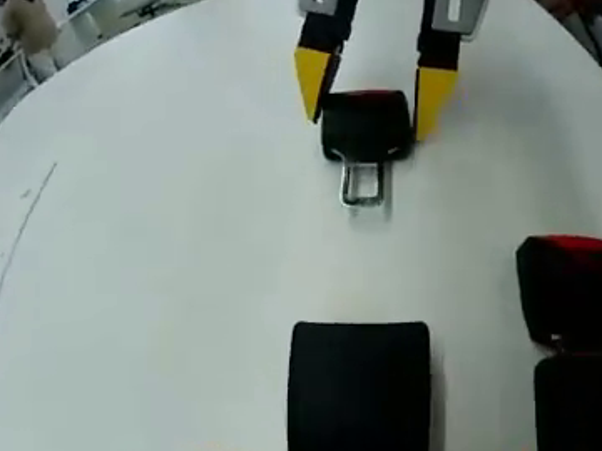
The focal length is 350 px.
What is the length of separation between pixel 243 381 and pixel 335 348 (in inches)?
2.51

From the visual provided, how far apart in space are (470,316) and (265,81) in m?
0.238

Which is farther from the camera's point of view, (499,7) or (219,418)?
(499,7)

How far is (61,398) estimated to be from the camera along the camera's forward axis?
0.535 feet

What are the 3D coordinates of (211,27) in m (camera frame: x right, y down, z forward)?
(-0.122, -0.262, 0.402)

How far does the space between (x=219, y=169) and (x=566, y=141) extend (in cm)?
23.1

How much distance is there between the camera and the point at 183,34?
16.44 inches

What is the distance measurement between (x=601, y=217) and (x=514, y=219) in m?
0.061

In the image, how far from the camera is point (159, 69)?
14.14 inches

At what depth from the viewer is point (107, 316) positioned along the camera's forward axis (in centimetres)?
18.5

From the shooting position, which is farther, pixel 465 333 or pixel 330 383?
pixel 465 333

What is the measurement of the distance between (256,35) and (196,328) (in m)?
0.314

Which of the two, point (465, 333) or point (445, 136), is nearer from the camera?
point (465, 333)

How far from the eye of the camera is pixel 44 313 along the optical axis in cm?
20.2

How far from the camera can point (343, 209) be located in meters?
0.187

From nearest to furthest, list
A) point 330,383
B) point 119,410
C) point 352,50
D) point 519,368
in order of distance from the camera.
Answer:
1. point 330,383
2. point 519,368
3. point 119,410
4. point 352,50

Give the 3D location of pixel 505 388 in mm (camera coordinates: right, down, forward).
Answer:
(85, 66, 119)

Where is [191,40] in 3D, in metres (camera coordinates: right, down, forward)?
(-0.141, -0.236, 0.389)

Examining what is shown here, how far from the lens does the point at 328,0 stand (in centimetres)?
17.9

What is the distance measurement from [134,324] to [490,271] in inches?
7.41

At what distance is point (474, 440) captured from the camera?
0.110m

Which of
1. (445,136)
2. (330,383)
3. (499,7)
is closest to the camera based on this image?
(330,383)

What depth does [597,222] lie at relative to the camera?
0.491 feet
